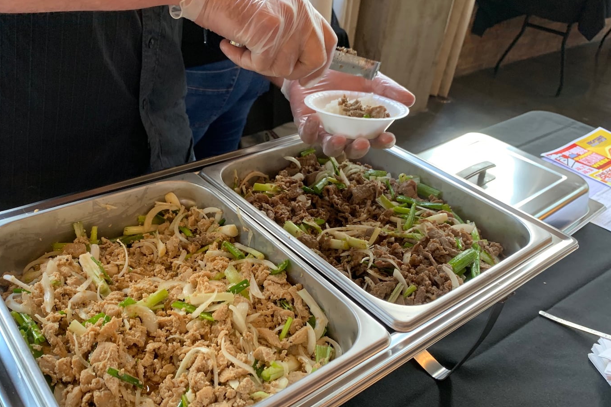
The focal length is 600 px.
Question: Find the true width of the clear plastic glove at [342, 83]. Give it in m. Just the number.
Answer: 0.144

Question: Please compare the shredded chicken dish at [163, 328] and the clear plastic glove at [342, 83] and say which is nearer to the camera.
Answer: shredded chicken dish

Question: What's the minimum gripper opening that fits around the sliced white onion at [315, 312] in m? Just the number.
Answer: 0.010

